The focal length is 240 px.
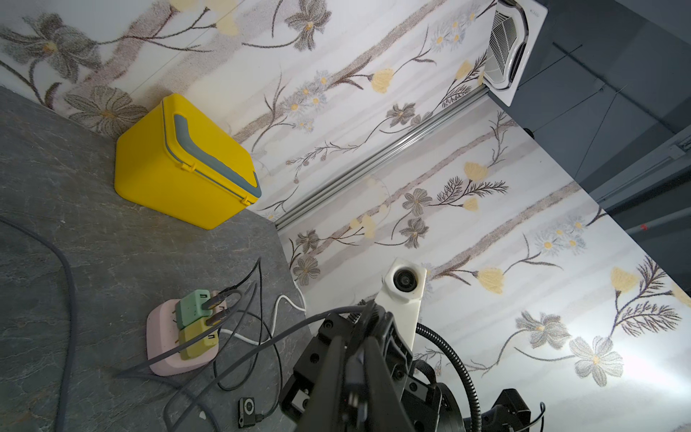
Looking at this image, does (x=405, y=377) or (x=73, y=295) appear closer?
(x=405, y=377)

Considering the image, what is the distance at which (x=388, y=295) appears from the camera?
0.211m

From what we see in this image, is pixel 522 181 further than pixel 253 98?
Yes

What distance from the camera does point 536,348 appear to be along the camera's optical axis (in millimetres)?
669

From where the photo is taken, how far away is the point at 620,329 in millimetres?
623

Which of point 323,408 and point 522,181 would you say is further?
point 522,181

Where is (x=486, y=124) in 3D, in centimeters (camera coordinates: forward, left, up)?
(88.9, -49.6, 30.8)

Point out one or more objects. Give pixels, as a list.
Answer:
- grey cable [289, 331]

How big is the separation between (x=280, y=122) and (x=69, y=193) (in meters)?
0.438

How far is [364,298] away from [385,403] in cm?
82.7

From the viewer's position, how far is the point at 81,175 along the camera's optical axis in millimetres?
382

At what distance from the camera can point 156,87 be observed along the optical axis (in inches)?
18.48

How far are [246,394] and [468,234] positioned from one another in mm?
729

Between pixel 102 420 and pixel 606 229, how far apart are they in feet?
3.635

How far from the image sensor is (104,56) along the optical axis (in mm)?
403

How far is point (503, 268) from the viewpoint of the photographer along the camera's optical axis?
746 mm

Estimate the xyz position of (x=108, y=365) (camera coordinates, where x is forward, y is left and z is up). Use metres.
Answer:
(0.299, 0.301, -0.176)

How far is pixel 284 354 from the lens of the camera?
0.624 metres
